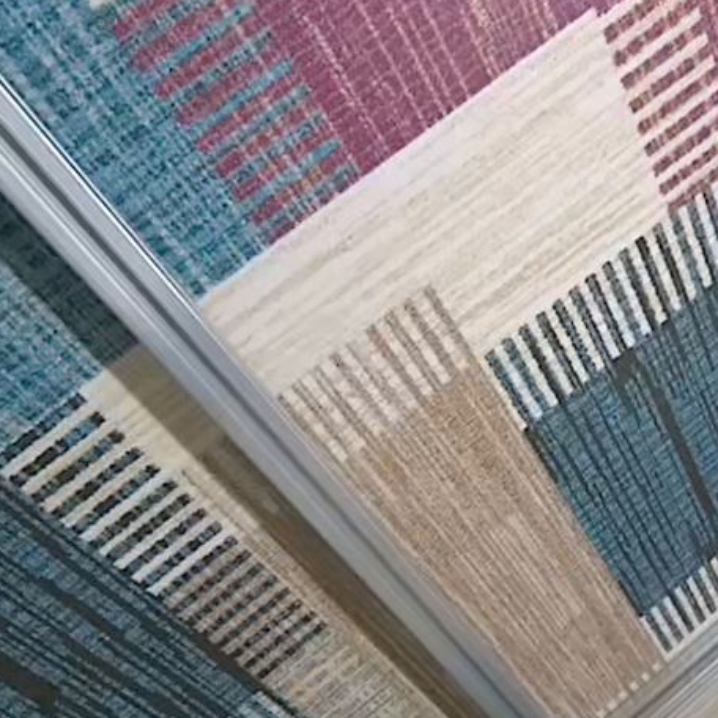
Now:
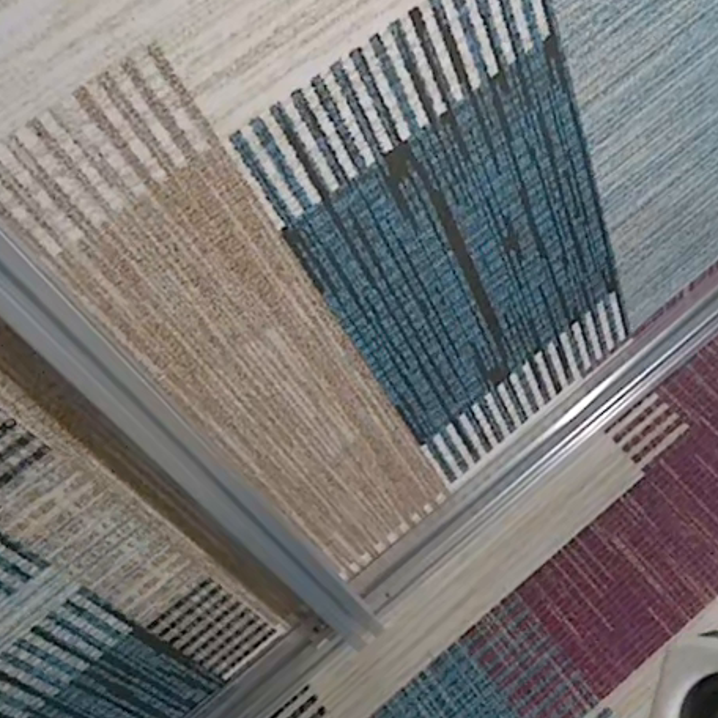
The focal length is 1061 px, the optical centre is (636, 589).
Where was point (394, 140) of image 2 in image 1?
[621, 348]
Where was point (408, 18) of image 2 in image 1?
[635, 246]
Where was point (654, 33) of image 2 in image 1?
out of view
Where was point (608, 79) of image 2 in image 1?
out of view
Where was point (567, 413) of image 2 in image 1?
out of view
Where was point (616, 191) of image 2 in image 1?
out of view
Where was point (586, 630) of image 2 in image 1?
out of view
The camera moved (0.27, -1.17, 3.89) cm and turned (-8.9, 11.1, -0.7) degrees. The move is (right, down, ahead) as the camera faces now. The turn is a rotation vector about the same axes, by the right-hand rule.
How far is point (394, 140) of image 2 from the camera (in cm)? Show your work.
In image 1: (621, 348)
Lens distortion: small, but non-square pixels can throw off triangulation
Depth by eye ≈ 66.5 cm
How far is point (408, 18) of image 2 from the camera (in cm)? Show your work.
In image 1: (635, 246)
Lens distortion: small, but non-square pixels can throw off triangulation
Depth by eye ≈ 61.1 cm
